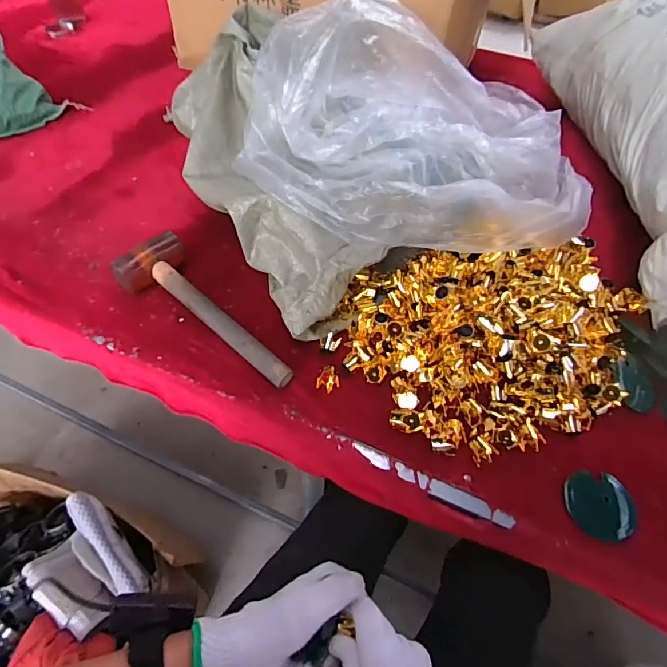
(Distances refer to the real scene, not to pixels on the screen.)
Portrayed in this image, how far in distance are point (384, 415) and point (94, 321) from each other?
42.8cm

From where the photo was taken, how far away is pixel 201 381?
1.875ft

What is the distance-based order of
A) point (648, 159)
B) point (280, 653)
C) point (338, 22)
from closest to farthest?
point (280, 653) < point (338, 22) < point (648, 159)

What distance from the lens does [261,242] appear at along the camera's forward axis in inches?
25.39

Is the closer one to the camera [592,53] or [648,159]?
[648,159]

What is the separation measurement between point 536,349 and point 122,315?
57.4 centimetres

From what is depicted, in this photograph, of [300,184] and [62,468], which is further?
[62,468]

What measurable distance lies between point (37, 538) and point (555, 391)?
0.957 metres

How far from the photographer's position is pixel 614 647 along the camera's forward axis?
0.905 metres

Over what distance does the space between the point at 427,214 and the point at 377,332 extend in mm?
169

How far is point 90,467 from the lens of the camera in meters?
1.283

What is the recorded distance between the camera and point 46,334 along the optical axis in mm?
658

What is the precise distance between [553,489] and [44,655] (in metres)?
0.739

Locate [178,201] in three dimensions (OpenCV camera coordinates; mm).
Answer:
(-280, -240, 798)

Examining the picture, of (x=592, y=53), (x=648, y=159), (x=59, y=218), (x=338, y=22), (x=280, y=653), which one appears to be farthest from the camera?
(x=592, y=53)

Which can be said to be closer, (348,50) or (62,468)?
(348,50)

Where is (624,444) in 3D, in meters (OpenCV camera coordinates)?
(0.354, 0.135, 0.536)

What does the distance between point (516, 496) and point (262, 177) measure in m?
0.532

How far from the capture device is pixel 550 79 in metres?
1.031

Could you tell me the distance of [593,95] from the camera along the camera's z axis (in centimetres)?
87.7

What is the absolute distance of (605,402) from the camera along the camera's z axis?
555 millimetres

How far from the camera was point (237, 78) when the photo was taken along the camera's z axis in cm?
79.2

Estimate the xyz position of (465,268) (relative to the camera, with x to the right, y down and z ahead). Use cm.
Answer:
(19.6, -9.6, 65.4)
